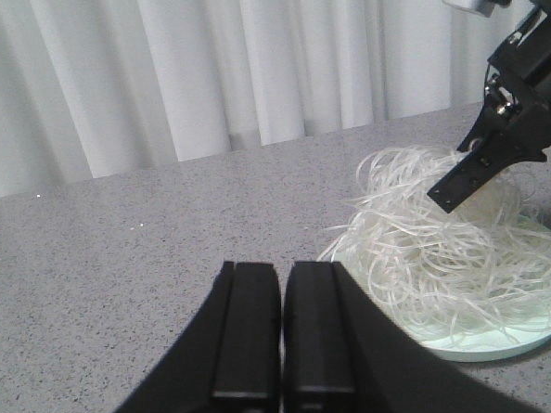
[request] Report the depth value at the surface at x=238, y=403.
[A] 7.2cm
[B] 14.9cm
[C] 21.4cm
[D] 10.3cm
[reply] [A] 7.2cm
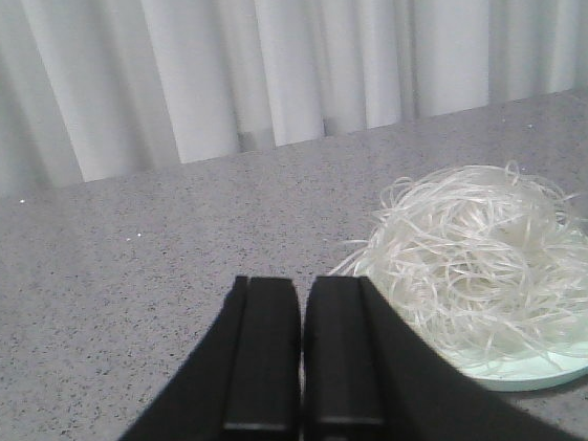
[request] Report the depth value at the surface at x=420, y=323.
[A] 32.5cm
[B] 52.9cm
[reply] [A] 32.5cm
